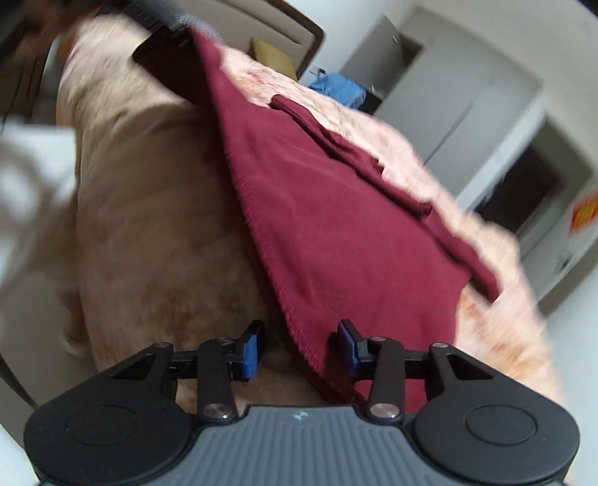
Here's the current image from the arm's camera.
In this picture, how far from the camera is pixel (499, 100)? 215.1 cm
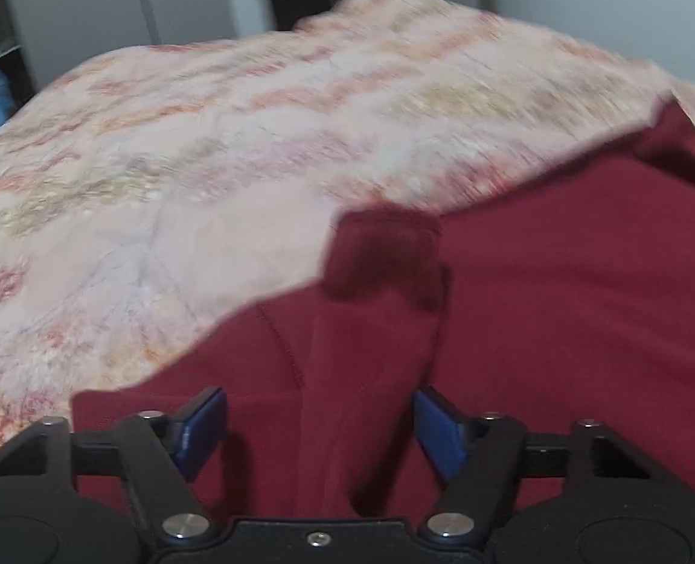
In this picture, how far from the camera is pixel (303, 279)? 27.3 cm
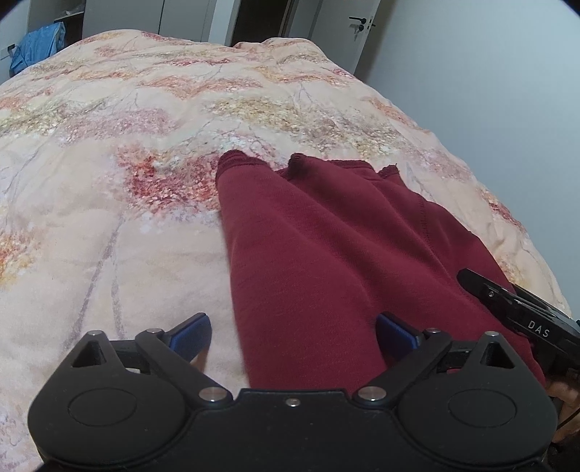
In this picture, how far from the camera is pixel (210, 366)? 13.3 cm
